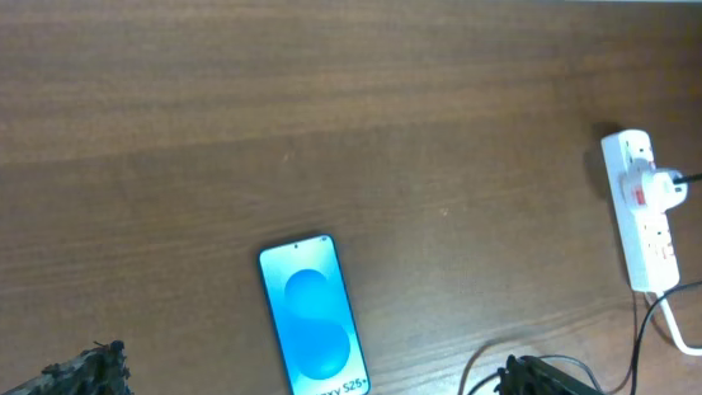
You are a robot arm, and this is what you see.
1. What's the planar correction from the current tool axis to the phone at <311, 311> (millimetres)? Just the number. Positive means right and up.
(-9, -165)
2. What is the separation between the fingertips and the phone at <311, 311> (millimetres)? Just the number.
292
